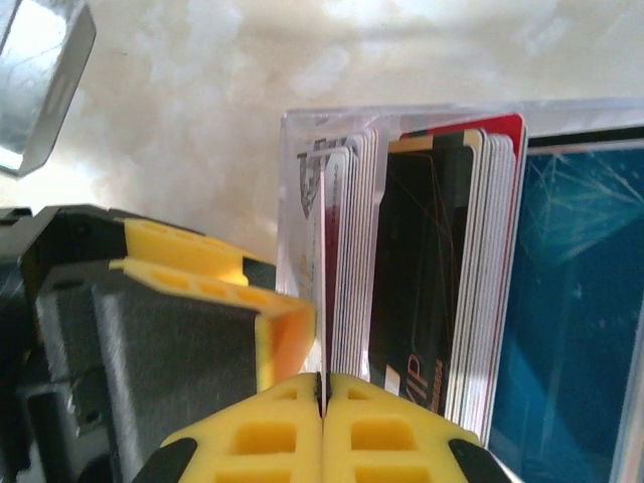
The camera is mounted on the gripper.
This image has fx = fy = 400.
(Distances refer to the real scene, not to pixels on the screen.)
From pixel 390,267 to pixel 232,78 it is 5 inches.
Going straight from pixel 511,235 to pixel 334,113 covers 4 inches.
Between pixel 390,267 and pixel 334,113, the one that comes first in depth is pixel 390,267.
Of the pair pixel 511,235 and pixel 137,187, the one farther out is pixel 137,187.
